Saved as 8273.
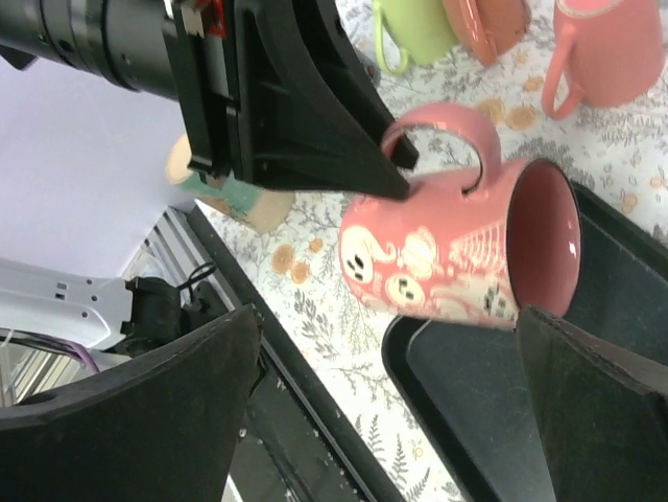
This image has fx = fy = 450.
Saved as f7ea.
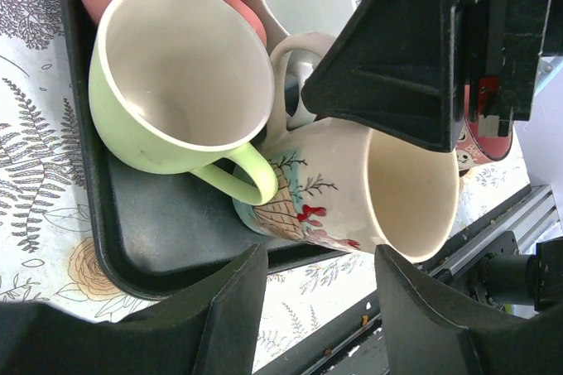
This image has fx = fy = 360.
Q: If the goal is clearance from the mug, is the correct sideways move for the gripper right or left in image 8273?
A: Left
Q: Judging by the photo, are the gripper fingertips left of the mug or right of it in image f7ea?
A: Right
